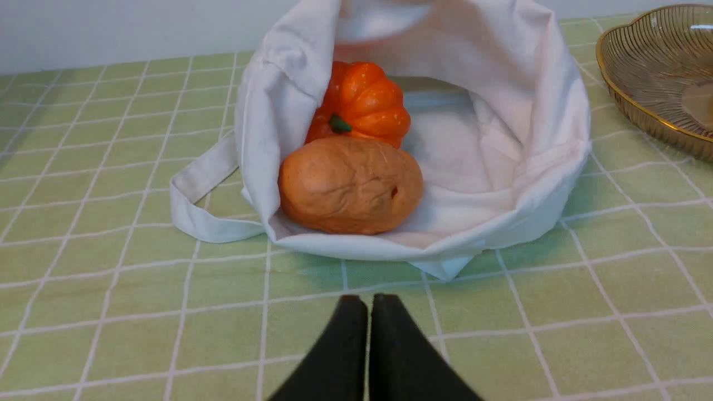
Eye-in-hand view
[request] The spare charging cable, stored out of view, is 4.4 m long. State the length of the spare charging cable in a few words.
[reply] 4.4 m long
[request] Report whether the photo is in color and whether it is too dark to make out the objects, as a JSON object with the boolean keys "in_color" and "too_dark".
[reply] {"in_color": true, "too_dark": false}
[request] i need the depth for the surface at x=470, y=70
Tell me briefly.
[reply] Somewhere near 34.1 cm.
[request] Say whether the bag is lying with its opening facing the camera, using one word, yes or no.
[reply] Yes
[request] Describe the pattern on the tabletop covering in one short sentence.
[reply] It has a grid of pale lines on a green background.
